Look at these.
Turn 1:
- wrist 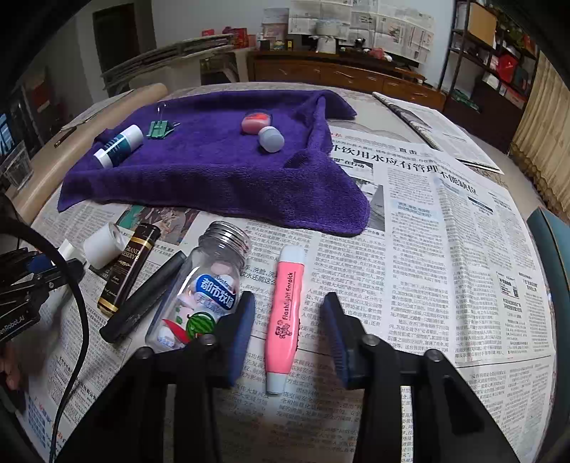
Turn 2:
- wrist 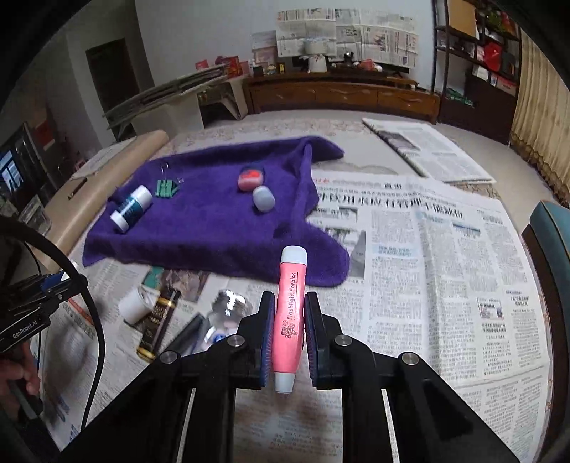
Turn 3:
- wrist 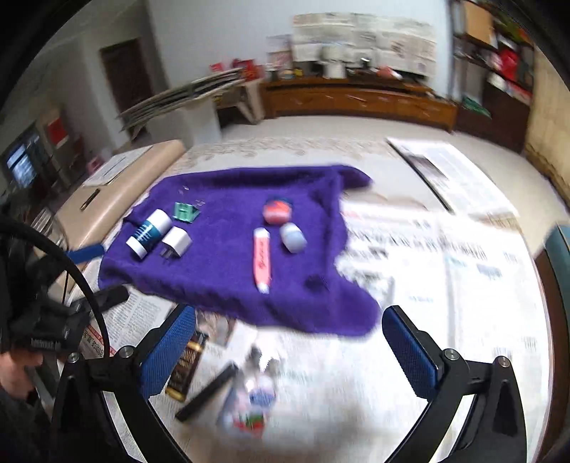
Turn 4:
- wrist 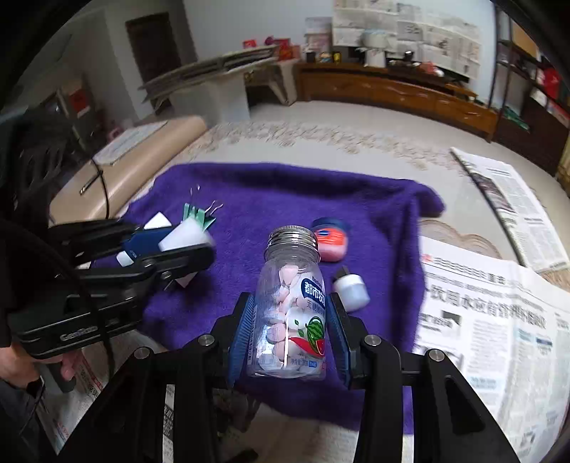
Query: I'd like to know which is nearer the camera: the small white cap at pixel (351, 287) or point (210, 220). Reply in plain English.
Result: Measured from the camera, the closer of the small white cap at pixel (351, 287) and point (210, 220) is the small white cap at pixel (351, 287).
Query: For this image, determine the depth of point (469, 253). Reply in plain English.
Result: The camera is separated from point (469, 253) by 0.178 m.
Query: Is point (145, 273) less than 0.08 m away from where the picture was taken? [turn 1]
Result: No
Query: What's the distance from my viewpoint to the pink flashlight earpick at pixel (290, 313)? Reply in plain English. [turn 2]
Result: The range from the camera to the pink flashlight earpick at pixel (290, 313) is 0.111 m.
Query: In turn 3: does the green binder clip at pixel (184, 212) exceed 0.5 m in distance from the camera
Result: No
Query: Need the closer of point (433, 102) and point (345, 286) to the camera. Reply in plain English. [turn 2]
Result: Comparing how far point (433, 102) and point (345, 286) are from the camera, the nearer is point (345, 286).
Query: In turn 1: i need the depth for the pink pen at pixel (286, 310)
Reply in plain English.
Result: The pink pen at pixel (286, 310) lies at roughly 0.113 m from the camera.
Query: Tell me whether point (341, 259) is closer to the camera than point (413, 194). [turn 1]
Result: Yes
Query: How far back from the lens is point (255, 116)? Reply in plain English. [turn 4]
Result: The distance between the camera and point (255, 116) comes out to 1.606 m.
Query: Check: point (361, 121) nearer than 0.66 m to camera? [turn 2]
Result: Yes
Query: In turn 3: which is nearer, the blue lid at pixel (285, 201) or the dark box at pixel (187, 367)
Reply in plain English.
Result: Of the blue lid at pixel (285, 201) and the dark box at pixel (187, 367), the camera is closer to the dark box.
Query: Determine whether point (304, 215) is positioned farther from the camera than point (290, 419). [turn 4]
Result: Yes
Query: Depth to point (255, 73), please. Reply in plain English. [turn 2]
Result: Seen from the camera, point (255, 73) lies at a depth of 1.594 m.
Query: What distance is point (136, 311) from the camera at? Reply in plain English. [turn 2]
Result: The image puts point (136, 311) at a depth of 0.168 m.
